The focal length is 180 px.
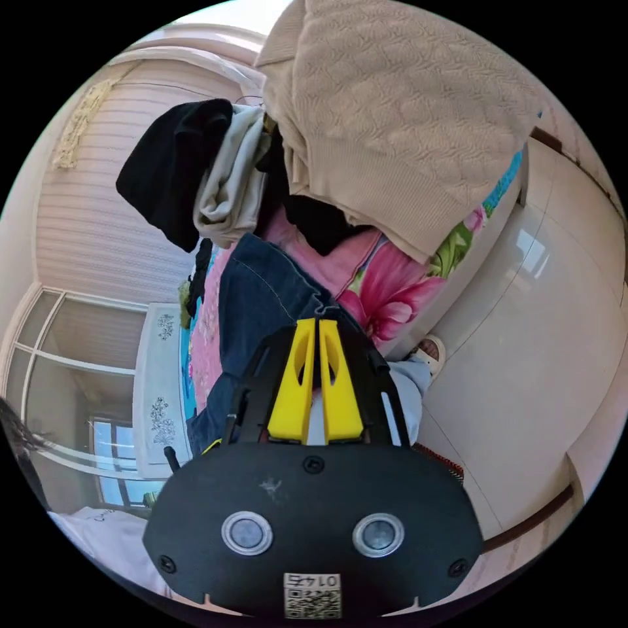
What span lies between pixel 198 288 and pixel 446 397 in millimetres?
2073

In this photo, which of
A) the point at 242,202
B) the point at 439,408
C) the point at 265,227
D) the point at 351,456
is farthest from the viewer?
the point at 439,408

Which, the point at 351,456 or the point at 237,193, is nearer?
the point at 351,456

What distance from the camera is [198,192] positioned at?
0.351m

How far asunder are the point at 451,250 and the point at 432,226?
0.232 feet

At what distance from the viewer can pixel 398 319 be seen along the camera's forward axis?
0.352 meters

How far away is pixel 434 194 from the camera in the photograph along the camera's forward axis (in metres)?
0.203

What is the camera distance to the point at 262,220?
0.528m

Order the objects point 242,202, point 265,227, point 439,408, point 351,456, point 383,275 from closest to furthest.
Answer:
point 351,456
point 383,275
point 242,202
point 265,227
point 439,408

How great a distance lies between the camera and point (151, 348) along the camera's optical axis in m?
1.868

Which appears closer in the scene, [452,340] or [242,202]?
[242,202]

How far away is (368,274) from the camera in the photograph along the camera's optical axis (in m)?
0.332

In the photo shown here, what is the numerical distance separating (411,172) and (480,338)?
966 millimetres

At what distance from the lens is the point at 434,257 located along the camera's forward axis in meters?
0.285

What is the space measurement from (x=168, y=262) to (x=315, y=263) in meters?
2.877

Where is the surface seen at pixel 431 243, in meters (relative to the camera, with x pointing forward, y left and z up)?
(0.261, -0.198, 0.135)

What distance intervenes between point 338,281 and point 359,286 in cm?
4.6

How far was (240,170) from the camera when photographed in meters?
0.354

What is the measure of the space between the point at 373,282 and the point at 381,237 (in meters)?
0.088

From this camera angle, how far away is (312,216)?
33.9cm

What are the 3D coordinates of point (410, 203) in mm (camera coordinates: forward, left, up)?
(230, -148, 186)

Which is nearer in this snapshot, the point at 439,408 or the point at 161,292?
the point at 439,408

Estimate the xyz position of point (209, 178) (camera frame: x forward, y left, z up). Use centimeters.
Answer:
(33.2, 26.9, 36.2)
